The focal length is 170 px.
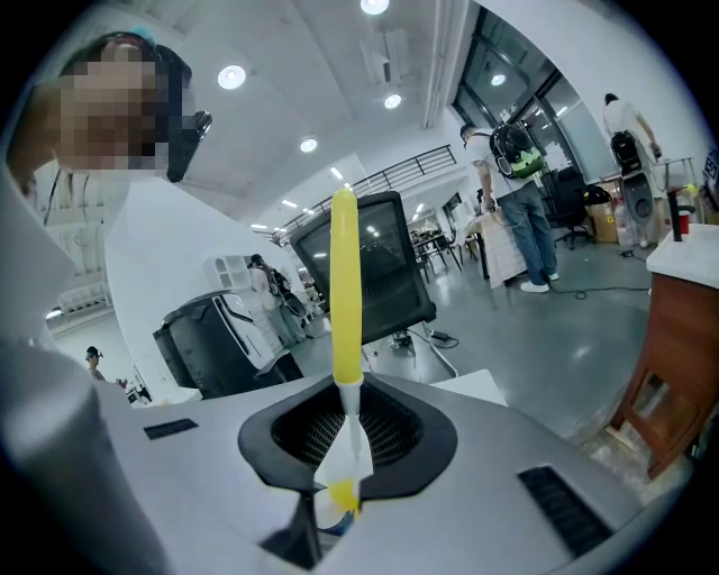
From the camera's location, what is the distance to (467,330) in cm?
113.0

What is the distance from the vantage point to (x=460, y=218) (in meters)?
4.951

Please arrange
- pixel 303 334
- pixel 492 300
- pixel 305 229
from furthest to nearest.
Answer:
1. pixel 303 334
2. pixel 492 300
3. pixel 305 229

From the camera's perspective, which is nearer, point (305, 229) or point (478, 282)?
point (305, 229)

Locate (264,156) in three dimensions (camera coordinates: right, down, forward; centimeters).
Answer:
(-272.4, -387.8, 385.0)

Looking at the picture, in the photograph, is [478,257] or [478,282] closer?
[478,282]

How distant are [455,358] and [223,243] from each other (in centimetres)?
364.0

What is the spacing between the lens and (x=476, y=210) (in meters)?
4.389

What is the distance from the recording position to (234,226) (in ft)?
9.642

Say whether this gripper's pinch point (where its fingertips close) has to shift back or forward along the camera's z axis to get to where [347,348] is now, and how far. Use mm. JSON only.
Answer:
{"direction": "back", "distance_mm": 30}

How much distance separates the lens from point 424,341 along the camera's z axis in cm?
125.7

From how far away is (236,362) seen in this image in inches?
43.86

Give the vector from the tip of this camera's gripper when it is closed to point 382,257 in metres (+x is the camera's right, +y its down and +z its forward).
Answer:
(0.115, -0.187, 0.613)

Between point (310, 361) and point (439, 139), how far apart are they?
695.7 centimetres

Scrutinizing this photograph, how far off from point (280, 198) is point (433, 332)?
6.180 m

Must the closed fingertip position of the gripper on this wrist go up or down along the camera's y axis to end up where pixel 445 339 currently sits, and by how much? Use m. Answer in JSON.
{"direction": "down", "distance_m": 0.326}

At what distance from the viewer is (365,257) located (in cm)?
70.5

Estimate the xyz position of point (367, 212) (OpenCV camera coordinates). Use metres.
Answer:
(0.040, -0.288, 0.611)

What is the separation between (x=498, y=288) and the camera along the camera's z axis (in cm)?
147.0

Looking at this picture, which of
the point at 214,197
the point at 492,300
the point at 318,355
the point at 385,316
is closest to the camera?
the point at 385,316

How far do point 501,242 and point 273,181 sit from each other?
6214mm

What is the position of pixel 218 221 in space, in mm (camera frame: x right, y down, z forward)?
(-2615, -1260, 2537)

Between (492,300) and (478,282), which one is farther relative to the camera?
(478,282)

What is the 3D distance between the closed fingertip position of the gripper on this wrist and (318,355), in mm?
1940

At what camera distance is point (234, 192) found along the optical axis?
4538 mm

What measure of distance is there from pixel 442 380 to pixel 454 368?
0.093m

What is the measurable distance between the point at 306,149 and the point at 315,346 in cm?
534.7
